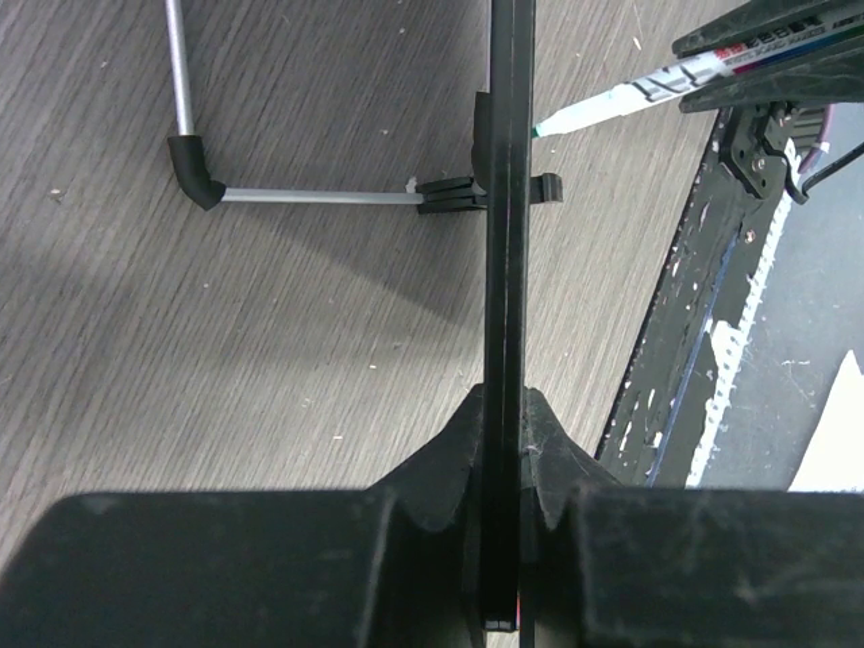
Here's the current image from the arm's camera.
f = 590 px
(1) OK, so which way does the thin metal rod located at (235, 195) need to be slid to line up with the gripper, left or right in this view?
A) left B) right
Solution: B
(2) The marker located at (820, 30) stays where it is. Does the thin metal rod located at (235, 195) need to move up or down in the image to get there?
A) up B) down
Solution: A
(3) The thin metal rod located at (235, 195) stays put; if you carried the marker located at (820, 30) there, would you move it right or left across the image?
A) right B) left
Solution: B
(4) If the gripper were moved 4.9 centimetres forward, would its fingertips stop short of the marker located at (820, 30)?
A) No B) Yes
Solution: B
(5) Is 6 centimetres of forward travel enough to carry the fingertips beyond the point where they line up with the thin metal rod located at (235, 195)?
A) Yes B) No
Solution: B
